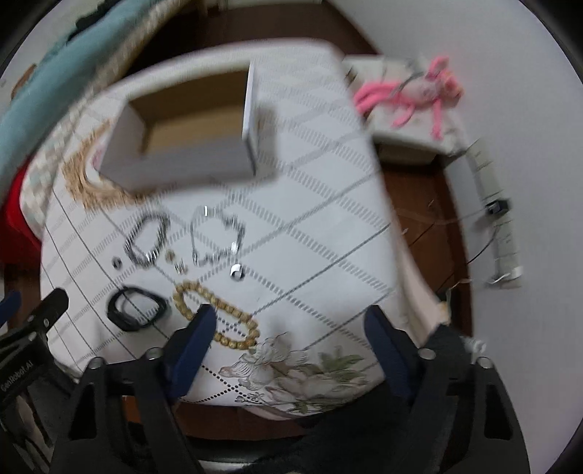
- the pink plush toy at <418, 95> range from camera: 51.0 cm
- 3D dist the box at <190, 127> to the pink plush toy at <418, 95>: 69.1 cm
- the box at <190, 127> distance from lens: 25.1 cm
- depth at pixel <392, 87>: 55.1 cm
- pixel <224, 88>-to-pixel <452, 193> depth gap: 40.4 cm
